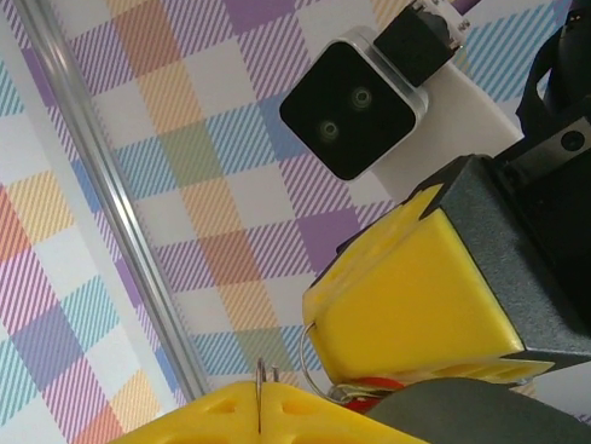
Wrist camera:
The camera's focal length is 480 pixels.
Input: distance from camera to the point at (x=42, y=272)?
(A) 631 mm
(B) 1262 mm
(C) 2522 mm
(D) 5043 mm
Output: (A)
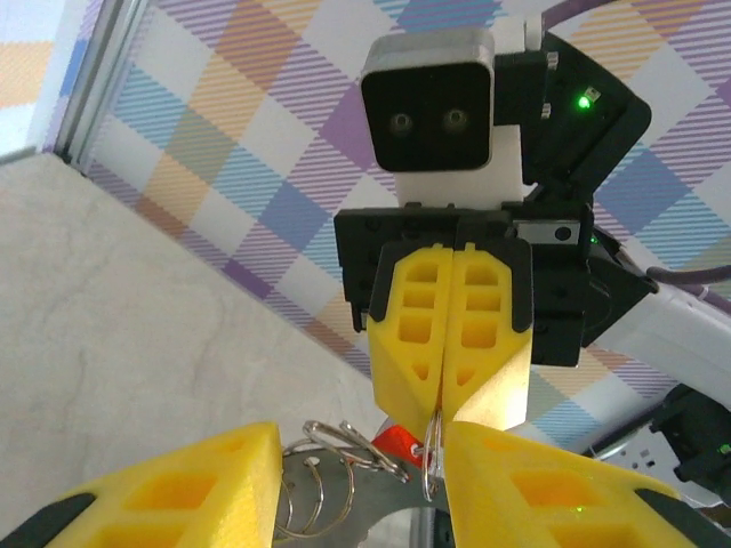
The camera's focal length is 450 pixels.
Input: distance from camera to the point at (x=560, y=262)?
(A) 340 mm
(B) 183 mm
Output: (B)
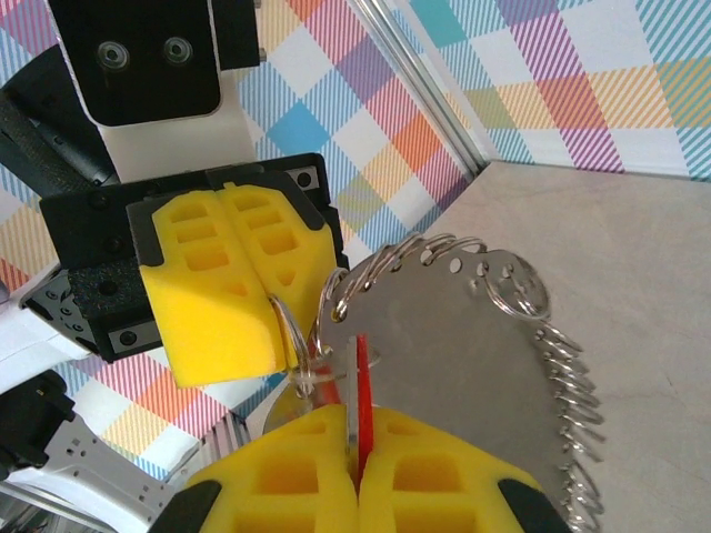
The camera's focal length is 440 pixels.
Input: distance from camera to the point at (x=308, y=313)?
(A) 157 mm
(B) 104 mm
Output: (B)
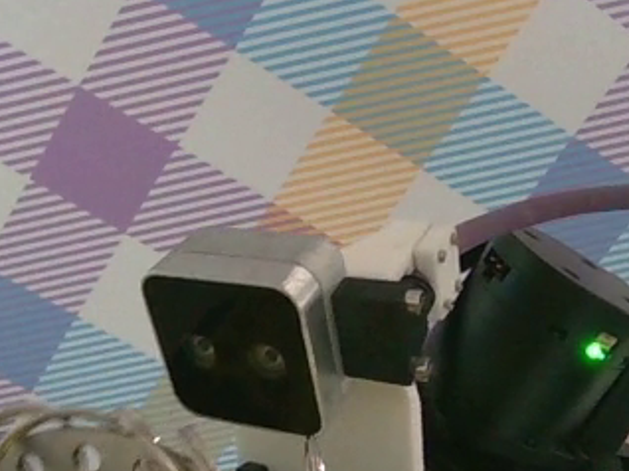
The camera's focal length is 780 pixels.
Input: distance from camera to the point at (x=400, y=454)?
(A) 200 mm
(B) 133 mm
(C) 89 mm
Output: (A)
